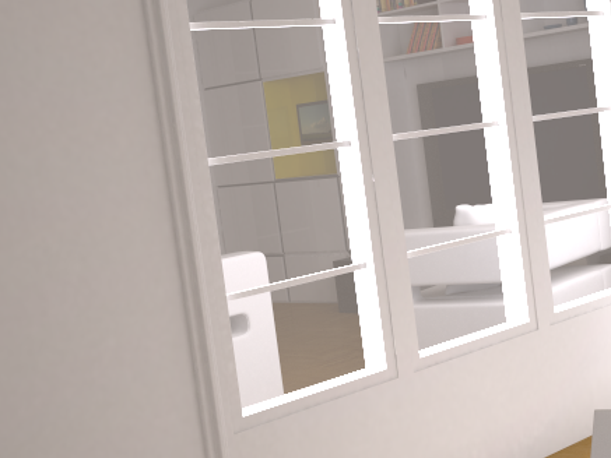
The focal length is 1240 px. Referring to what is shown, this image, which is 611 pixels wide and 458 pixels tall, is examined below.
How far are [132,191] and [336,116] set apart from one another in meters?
0.88

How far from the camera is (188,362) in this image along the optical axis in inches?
141

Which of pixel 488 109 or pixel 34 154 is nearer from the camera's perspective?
pixel 34 154

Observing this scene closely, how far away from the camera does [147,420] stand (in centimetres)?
349

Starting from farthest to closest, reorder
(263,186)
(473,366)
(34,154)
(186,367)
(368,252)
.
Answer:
1. (473,366)
2. (368,252)
3. (263,186)
4. (186,367)
5. (34,154)

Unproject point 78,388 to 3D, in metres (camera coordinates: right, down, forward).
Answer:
(-0.60, 0.42, 3.35)

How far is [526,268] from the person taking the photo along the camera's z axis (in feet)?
15.4

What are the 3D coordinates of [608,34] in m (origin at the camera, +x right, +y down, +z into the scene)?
(1.28, -0.83, 5.17)

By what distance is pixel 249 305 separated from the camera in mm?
3815

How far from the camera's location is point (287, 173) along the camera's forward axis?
394 centimetres

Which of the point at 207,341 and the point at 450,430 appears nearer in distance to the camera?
the point at 207,341

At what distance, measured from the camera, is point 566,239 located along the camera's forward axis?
4.95 m

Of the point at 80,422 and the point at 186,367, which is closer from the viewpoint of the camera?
the point at 80,422

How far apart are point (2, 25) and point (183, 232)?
76 centimetres

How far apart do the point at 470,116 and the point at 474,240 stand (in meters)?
0.46

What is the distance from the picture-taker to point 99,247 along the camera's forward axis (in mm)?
3404

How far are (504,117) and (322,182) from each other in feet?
3.14

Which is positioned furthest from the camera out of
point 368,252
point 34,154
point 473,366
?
point 473,366

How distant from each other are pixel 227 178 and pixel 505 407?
59.2 inches

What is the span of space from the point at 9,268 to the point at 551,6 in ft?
8.64

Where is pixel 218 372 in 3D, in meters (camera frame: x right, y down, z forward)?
(-0.25, 0.42, 3.66)

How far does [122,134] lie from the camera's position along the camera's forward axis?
3.47 meters

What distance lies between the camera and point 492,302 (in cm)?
461
